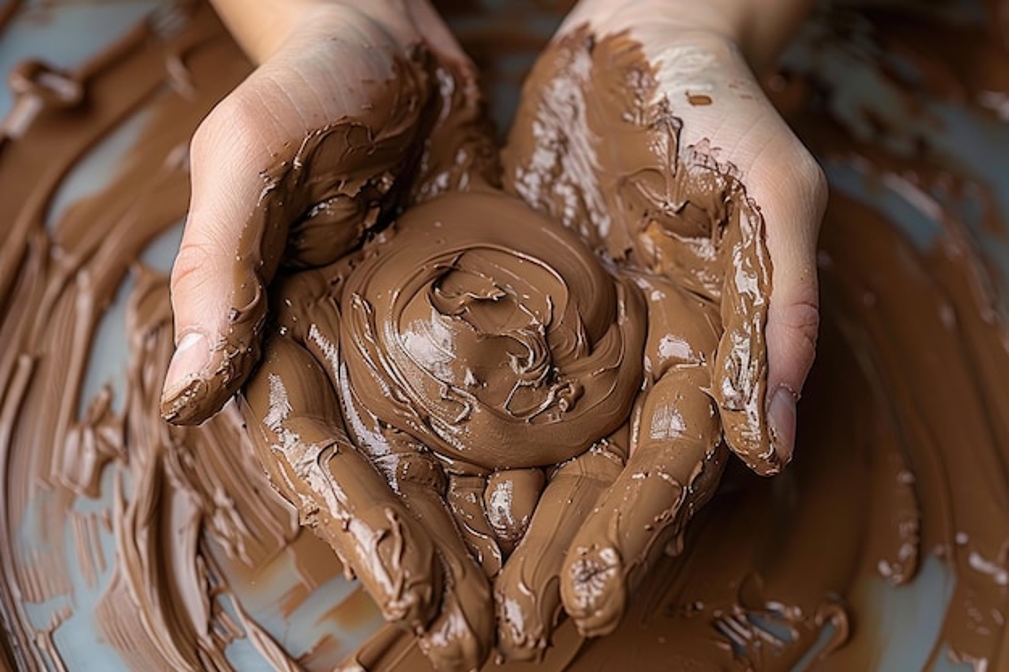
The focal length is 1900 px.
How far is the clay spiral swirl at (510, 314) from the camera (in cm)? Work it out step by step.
Edges: (339, 330), (646, 330)
Actual span ≈ 7.4 cm
Span in pixels = 646 - 339 = 307 px
Depth = focal length · actual span / span in pixels = 1900 · 7.4 / 307 = 45.8 cm
